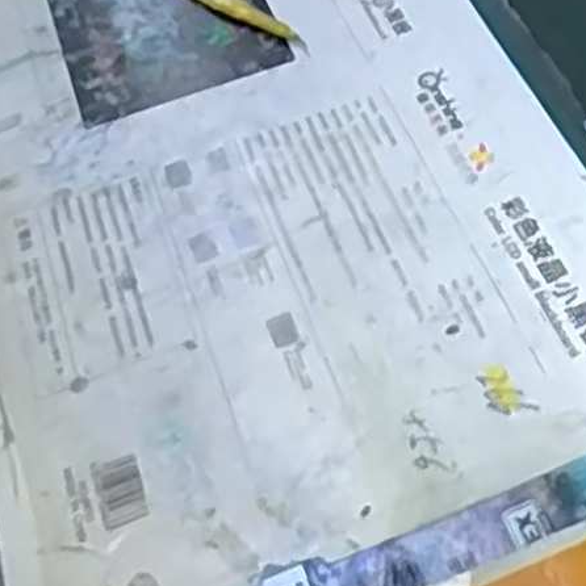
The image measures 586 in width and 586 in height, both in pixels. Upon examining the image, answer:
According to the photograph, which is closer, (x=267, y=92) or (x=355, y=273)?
(x=355, y=273)

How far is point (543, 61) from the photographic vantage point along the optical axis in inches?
23.91

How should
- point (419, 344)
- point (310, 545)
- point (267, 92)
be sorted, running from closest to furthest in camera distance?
1. point (310, 545)
2. point (419, 344)
3. point (267, 92)

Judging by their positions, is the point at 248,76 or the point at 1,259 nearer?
the point at 1,259

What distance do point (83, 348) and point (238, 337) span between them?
87 millimetres

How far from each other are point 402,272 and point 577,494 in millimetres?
154

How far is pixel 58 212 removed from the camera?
1.985 ft

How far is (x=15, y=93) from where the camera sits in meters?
0.668

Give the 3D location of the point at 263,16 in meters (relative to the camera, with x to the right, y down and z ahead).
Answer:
(-0.020, -0.189, 0.656)

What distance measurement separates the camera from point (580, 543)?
0.453 m

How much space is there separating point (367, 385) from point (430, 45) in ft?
0.816

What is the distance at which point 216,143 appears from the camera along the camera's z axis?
2.054 feet

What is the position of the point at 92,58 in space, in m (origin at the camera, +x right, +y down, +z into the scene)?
(-0.138, -0.162, 0.673)

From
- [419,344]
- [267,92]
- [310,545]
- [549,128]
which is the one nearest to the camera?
[310,545]

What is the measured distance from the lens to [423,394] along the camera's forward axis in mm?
515

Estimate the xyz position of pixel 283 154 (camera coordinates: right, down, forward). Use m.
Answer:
(-0.006, -0.087, 0.605)

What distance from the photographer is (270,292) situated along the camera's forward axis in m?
0.558

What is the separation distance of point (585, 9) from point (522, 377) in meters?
0.275

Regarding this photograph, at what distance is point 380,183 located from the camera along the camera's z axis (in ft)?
1.924

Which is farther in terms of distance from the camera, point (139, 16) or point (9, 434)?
point (139, 16)

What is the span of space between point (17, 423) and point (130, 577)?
0.109m

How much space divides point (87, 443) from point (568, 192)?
30.1cm

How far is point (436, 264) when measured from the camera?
1.802 feet
